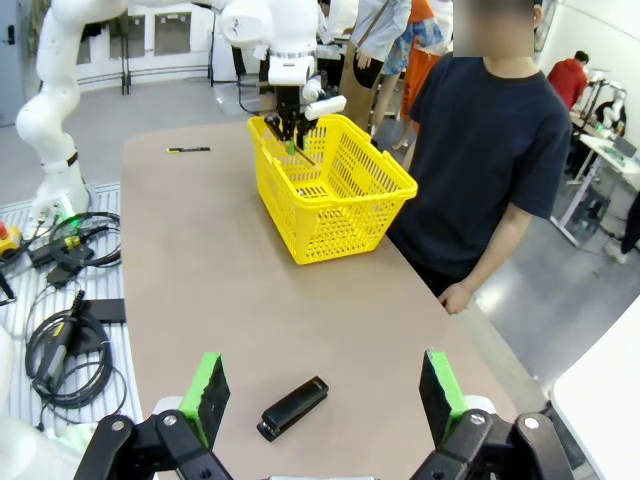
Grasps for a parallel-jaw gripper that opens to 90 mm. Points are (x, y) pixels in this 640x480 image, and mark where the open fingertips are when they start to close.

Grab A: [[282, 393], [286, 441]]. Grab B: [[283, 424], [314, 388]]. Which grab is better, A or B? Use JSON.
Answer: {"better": "A", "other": "too_narrow"}

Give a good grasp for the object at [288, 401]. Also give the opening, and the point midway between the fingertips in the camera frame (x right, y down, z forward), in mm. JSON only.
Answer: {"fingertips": [[277, 397], [308, 426]], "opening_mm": 65, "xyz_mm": [-41, 242, 505]}

